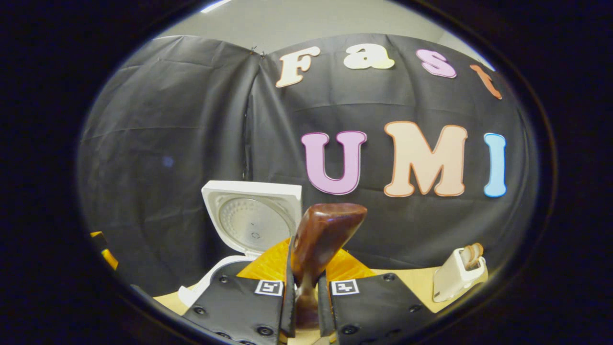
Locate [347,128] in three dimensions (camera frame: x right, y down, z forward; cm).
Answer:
(17.3, -22.1, 60.8)

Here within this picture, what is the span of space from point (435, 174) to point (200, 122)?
1.162 m

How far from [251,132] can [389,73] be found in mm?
782

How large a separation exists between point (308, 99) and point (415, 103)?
50.9cm

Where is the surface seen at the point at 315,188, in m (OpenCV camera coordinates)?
(0.043, 0.067, 0.714)

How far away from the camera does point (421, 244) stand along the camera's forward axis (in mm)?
477

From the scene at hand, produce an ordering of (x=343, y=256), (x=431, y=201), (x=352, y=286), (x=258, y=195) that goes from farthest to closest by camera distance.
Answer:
(x=431, y=201), (x=258, y=195), (x=343, y=256), (x=352, y=286)

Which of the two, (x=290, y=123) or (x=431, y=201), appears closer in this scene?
(x=431, y=201)

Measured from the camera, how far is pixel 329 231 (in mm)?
67

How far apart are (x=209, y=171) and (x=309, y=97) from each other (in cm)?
71.4

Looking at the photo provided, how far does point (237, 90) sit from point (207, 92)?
0.645 ft

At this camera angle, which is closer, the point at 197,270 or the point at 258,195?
the point at 258,195

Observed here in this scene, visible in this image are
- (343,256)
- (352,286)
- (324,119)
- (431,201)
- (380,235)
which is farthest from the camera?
(324,119)

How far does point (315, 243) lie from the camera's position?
0.069m

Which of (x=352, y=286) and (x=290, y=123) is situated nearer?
(x=352, y=286)

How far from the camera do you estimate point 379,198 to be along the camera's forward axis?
57.1cm

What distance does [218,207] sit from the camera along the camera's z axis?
0.308 meters

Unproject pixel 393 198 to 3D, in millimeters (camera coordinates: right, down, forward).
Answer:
(346, 104, 541)

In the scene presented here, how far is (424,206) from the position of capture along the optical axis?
0.478m

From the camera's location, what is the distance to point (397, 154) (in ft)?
1.708

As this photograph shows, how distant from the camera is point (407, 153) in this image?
50.0cm

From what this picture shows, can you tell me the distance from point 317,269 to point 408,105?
0.684 m

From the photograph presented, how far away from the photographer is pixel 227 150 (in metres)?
0.762
